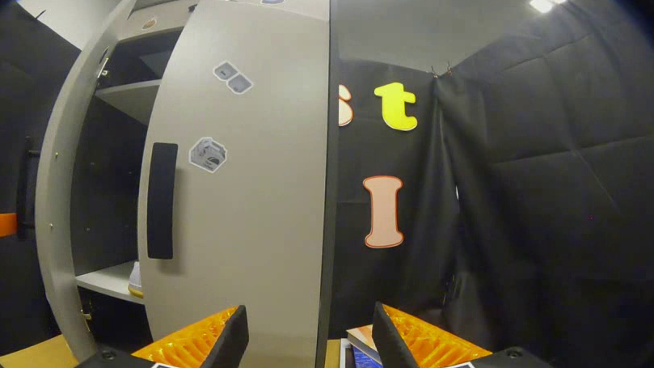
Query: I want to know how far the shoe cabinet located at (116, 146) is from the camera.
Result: 18.0 in
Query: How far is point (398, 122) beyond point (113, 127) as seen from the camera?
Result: 25.5 in
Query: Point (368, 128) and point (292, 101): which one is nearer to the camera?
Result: Point (292, 101)
